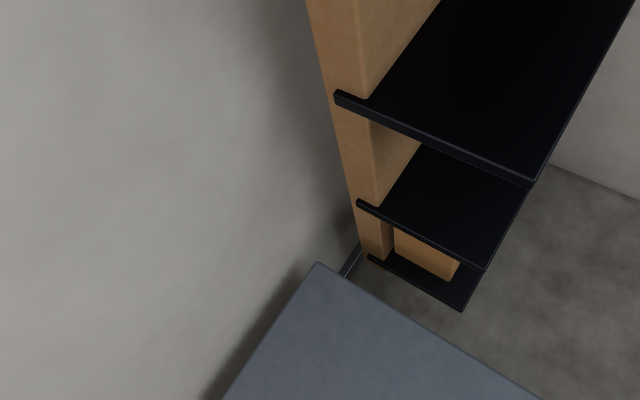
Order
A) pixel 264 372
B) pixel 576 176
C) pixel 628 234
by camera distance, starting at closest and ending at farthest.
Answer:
pixel 264 372 < pixel 628 234 < pixel 576 176

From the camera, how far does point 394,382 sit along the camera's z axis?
145.2 centimetres

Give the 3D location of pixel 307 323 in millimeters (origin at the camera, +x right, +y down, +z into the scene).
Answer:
(-45, 445, 1584)

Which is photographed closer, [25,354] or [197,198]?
[25,354]

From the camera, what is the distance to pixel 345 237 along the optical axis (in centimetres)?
222.8

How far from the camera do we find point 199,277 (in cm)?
124.3

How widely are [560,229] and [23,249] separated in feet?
8.186

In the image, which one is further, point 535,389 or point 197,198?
point 535,389

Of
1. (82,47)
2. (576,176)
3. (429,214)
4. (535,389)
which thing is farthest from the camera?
(576,176)

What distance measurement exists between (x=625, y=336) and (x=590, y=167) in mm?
896

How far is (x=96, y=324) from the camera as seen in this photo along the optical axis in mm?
975

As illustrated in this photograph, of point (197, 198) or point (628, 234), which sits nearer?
point (197, 198)

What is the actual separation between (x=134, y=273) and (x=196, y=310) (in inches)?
13.98

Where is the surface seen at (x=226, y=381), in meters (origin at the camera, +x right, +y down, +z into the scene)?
(-0.377, 0.733, 1.776)

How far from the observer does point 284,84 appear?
1.156m

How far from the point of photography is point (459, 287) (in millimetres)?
1827

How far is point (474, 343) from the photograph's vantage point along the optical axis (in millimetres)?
2249

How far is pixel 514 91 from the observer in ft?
2.976

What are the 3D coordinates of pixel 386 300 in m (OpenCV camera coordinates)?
(0.365, 0.552, 2.418)

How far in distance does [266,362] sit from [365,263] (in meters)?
1.101

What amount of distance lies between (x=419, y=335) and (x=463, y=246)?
37.3cm

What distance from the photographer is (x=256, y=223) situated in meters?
1.377

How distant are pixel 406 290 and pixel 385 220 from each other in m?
1.108
